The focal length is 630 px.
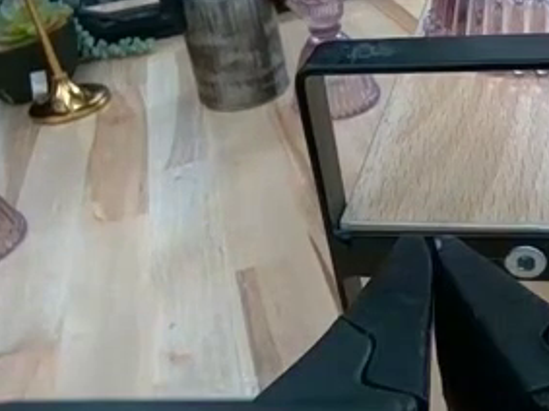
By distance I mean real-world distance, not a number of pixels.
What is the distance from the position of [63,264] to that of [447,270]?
33.1cm

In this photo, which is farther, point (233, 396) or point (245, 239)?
point (245, 239)

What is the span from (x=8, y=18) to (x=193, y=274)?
35.9cm

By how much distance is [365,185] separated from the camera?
4.98 inches

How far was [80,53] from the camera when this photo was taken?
0.65 metres

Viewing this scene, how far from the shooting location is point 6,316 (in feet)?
1.18

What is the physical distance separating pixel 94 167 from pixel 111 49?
0.759 feet

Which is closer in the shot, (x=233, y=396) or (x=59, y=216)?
(x=233, y=396)

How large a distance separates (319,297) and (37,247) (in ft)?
0.61

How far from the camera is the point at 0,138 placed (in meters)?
0.55

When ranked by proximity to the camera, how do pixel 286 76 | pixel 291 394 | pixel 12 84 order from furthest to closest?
pixel 12 84
pixel 286 76
pixel 291 394

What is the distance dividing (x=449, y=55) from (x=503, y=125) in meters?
0.05

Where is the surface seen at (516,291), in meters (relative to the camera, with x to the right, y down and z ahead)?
(0.032, 0.012, 0.081)

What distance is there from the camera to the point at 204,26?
1.568 ft

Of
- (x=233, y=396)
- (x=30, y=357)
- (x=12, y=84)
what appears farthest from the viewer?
(x=12, y=84)

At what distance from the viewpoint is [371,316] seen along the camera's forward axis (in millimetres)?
75

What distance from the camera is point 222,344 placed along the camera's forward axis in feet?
1.00

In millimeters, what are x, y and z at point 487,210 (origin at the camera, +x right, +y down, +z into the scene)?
(40, 1, 112)

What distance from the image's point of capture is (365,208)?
4.76 inches

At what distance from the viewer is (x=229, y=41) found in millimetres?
482

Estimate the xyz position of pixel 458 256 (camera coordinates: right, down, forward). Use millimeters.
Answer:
(28, 8, 94)

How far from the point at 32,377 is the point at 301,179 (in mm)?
185

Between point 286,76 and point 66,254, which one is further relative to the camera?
point 286,76
